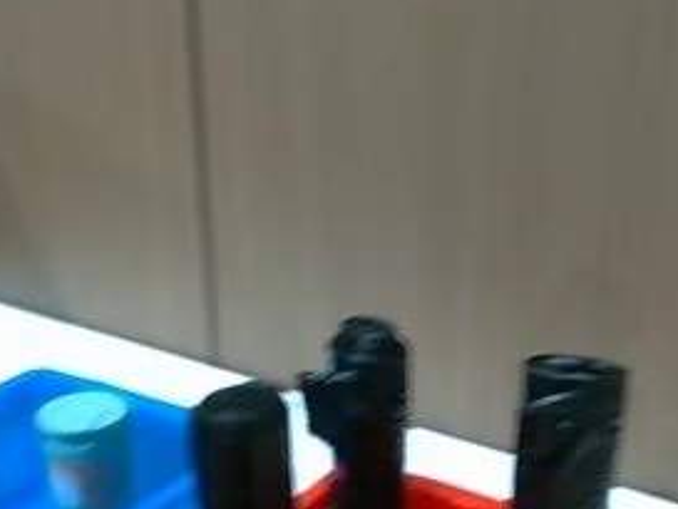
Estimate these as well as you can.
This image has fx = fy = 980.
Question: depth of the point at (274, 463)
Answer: 37.6 centimetres

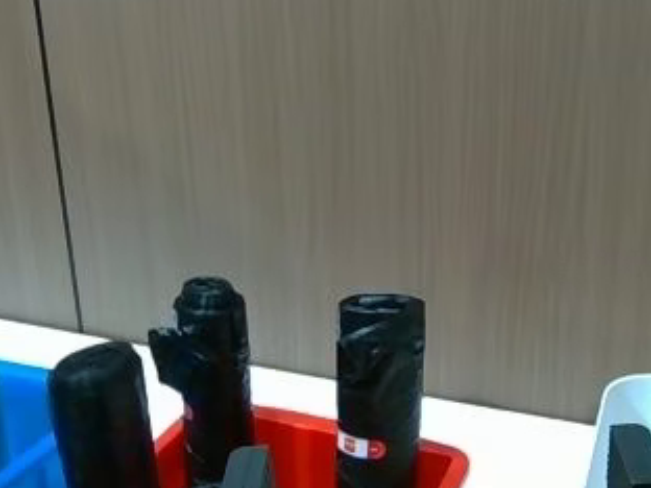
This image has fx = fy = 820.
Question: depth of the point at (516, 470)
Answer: 56.5 centimetres

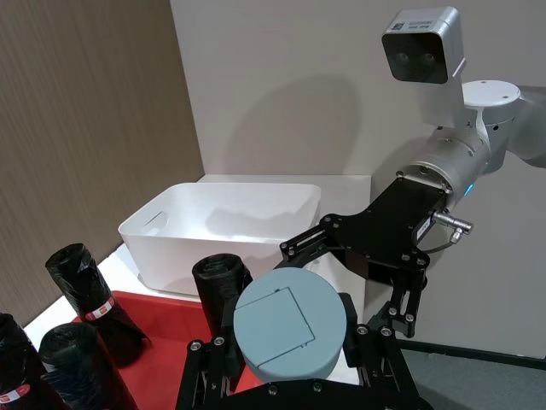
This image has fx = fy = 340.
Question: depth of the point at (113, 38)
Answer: 66.3 centimetres

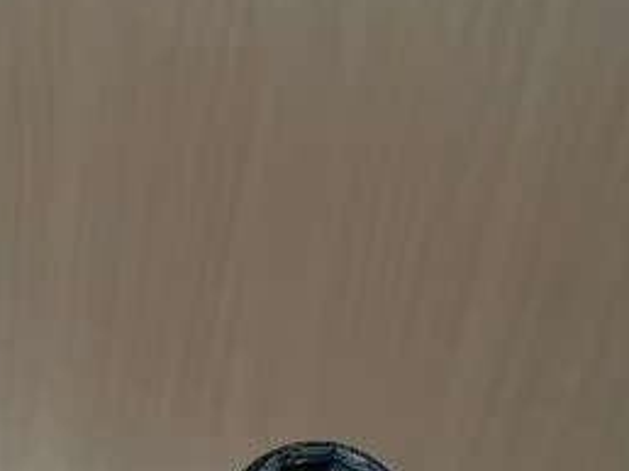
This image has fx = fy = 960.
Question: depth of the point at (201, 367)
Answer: 48.5 centimetres

